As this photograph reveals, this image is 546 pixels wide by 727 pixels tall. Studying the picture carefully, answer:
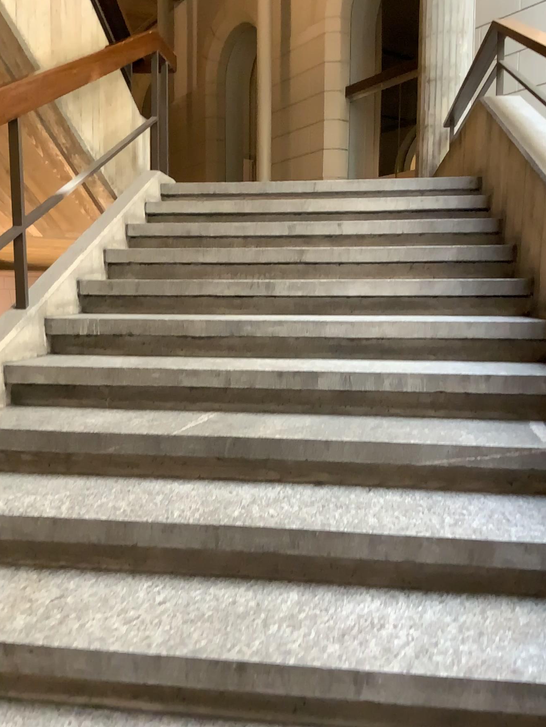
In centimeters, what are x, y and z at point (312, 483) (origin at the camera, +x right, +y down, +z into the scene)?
(11, 35, 189)

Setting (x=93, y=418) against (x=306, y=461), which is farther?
(x=93, y=418)

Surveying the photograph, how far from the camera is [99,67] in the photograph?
114 inches

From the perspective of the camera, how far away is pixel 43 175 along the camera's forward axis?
141 inches

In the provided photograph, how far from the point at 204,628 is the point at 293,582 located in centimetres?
28

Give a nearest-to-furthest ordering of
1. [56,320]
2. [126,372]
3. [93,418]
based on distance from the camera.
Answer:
[93,418] → [126,372] → [56,320]

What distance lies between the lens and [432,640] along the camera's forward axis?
1.36 m

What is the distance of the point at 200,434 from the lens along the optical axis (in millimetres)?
1971

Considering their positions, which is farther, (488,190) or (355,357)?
(488,190)

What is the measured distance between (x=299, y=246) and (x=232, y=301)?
65 cm

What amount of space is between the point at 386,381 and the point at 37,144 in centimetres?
236

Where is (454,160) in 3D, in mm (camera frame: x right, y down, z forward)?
(1197, -1346, 4309)

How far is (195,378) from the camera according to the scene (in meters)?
2.32

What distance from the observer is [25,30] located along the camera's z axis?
2.82 m

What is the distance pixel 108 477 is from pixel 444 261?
1946mm

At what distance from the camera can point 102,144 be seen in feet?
11.9

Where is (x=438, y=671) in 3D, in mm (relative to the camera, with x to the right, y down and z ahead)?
(316, 588, 1253)

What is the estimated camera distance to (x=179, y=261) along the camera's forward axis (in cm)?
331

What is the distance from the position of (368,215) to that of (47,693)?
2.90 metres

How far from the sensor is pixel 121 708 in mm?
1371

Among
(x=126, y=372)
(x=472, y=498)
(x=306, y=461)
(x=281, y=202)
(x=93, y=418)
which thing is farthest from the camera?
(x=281, y=202)

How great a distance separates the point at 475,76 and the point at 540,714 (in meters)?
4.08
